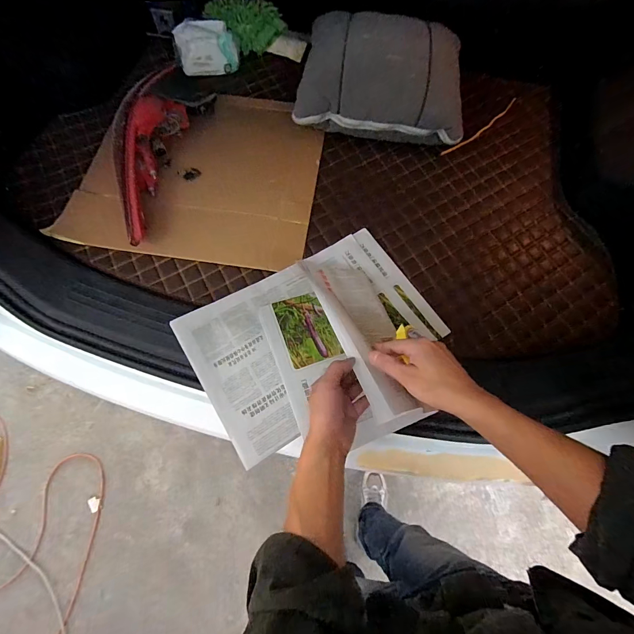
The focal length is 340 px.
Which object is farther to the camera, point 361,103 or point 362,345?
point 361,103

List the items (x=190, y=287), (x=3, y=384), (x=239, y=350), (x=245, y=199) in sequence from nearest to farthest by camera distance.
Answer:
(x=239, y=350)
(x=190, y=287)
(x=245, y=199)
(x=3, y=384)

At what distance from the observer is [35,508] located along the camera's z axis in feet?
3.95

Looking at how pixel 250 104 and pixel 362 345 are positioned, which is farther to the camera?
pixel 250 104

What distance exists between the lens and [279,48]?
856mm

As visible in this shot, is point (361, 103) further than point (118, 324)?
Yes

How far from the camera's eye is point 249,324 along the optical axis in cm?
59.3

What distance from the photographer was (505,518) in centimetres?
119.4

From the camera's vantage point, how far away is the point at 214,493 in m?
1.23

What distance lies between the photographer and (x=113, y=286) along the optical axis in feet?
2.04

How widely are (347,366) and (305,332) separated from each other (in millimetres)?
164

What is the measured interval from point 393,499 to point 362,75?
128.1cm

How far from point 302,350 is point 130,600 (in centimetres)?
122.1

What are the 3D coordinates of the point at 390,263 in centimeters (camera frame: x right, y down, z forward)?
(14.7, -10.6, 66.9)

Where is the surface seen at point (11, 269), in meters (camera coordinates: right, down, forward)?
(-0.524, -0.082, 0.577)

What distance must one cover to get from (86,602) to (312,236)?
1.42m

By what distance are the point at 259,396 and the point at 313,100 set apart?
59.8 centimetres

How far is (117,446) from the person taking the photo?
1.30 m

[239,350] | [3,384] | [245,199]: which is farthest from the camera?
[3,384]

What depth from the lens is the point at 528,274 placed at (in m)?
0.67

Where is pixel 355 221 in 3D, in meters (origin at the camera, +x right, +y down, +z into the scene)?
(0.082, -0.203, 0.710)

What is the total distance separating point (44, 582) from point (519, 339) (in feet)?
5.43

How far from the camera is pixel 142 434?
4.320ft
